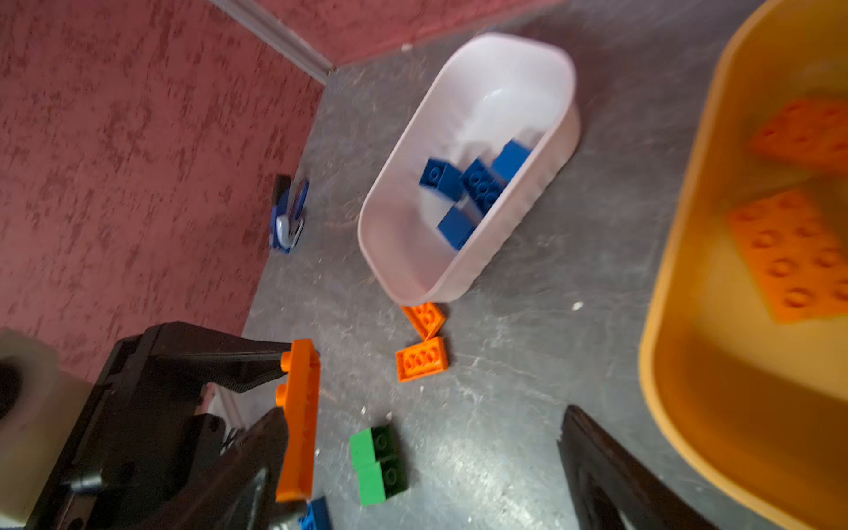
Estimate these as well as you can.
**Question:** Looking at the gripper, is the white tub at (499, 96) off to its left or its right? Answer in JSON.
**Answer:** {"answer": "right"}

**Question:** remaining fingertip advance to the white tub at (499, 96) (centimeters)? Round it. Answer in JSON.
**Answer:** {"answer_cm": 31}

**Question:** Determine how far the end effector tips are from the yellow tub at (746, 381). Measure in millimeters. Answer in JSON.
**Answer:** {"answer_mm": 207}

